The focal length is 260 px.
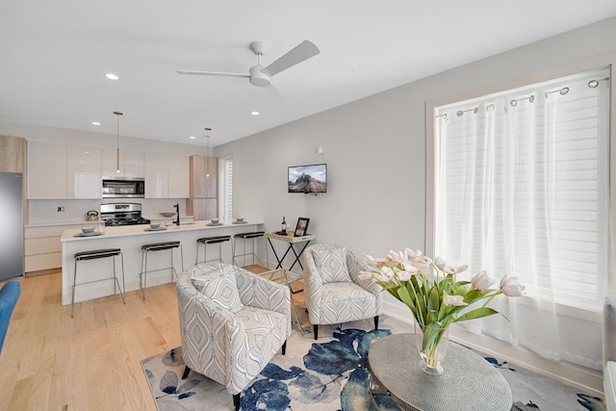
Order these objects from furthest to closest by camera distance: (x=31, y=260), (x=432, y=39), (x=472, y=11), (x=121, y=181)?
1. (x=121, y=181)
2. (x=31, y=260)
3. (x=432, y=39)
4. (x=472, y=11)

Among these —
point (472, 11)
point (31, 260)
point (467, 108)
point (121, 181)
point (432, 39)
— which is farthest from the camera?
point (121, 181)

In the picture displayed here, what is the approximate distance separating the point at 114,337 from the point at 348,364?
2401 millimetres

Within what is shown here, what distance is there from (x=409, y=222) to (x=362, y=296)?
1.01 meters

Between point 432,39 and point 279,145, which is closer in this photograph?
point 432,39

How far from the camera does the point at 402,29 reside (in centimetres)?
202

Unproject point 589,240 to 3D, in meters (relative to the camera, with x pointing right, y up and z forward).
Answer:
(2.19, -0.27, 2.03)

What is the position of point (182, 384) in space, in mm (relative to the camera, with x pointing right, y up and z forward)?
(-982, -1400, 2041)

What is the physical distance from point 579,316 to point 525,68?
6.76 ft

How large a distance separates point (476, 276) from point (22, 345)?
3934 mm

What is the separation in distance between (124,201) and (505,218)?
22.6 ft

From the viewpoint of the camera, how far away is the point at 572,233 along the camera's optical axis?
210cm

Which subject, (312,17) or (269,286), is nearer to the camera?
(312,17)

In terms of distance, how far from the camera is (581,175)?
6.71ft

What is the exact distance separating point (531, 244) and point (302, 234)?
2.77m

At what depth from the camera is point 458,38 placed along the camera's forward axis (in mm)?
2154

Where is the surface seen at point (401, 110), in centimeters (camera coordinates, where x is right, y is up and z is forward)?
(110, 111, 305)

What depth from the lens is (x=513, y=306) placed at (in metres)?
2.29

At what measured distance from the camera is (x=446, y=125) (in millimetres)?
2768

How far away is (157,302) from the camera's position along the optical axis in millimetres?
3557

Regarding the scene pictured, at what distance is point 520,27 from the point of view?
201cm

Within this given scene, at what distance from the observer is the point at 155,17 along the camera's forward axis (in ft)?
6.21

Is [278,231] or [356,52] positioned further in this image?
[278,231]
